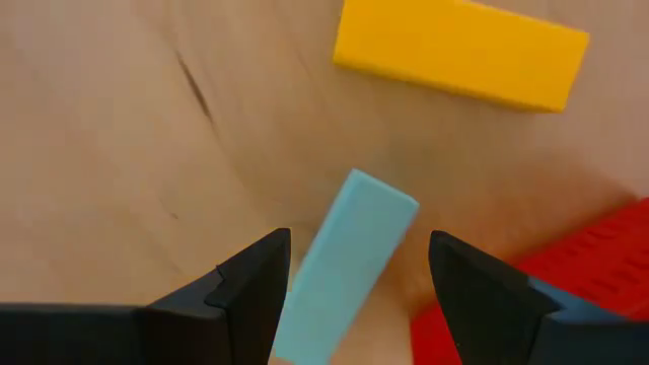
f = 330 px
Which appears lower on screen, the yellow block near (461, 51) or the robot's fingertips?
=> In the camera image, the robot's fingertips appear lower than the yellow block near (461, 51).
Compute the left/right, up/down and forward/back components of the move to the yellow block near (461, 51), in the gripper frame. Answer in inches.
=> In the tool frame, the offset from the fingertips to the yellow block near (461, 51) is 1.6 in right, 2.4 in up and 1.5 in forward.
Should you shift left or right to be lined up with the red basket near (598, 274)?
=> Horizontally, the red basket near (598, 274) is offset from the gripper to the right.
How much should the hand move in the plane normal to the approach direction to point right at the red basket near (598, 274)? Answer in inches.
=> The in-plane displacement from the gripper axis to the red basket near (598, 274) amounts to 3.9 in right and 0.9 in down.
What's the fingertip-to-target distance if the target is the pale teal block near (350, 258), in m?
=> The gap from the gripper tips to the pale teal block near (350, 258) is around 0.040 m.
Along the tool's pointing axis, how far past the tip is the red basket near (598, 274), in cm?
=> The forward offset of the red basket near (598, 274) from the gripper's fingertips along the tool axis is 1.5 cm.
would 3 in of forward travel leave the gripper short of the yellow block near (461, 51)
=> No.
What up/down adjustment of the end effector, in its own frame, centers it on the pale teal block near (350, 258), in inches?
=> For the arm to point straight at the pale teal block near (350, 258), its up/down shift in the end effector's frame is 1.0 in down.
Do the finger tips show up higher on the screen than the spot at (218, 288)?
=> Yes.
